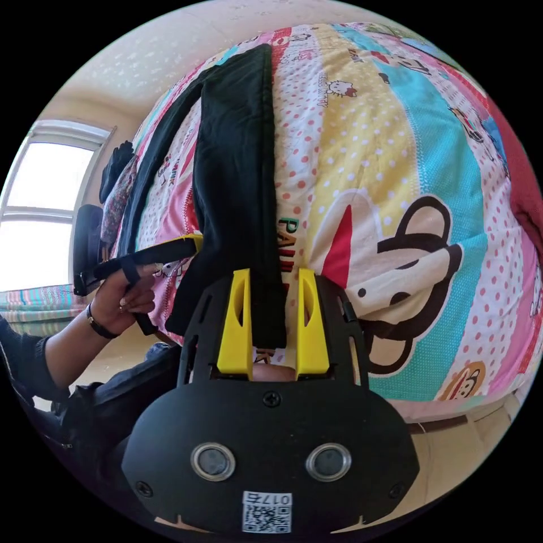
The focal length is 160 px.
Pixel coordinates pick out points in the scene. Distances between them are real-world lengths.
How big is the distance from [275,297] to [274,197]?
92 millimetres

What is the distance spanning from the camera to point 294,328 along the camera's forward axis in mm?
129

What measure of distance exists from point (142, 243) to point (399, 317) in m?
0.415

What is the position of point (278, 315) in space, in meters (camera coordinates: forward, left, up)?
(0.131, -0.006, -0.033)

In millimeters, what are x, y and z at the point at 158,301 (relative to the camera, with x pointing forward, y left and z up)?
(204, 174, -38)

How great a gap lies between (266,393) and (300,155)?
0.180 m

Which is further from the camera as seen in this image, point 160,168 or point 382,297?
point 160,168

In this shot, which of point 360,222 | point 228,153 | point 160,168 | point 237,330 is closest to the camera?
point 237,330

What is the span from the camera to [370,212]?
0.098m

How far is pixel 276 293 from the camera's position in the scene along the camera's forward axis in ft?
0.435

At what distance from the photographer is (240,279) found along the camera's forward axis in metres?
0.106

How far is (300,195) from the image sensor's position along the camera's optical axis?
5.07 inches

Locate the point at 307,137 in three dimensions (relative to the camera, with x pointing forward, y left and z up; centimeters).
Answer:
(12.1, -3.7, 14.2)

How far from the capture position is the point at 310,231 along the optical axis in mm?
124

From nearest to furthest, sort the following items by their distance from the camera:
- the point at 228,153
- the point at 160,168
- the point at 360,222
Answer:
the point at 360,222 → the point at 228,153 → the point at 160,168

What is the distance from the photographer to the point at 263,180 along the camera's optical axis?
137 mm

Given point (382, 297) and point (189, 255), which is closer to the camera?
point (382, 297)

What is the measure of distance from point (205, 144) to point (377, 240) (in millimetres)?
256

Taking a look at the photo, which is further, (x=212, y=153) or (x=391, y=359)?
(x=212, y=153)

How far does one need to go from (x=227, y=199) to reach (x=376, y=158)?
14.7 centimetres

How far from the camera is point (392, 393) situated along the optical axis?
0.086m

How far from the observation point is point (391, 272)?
0.089 metres
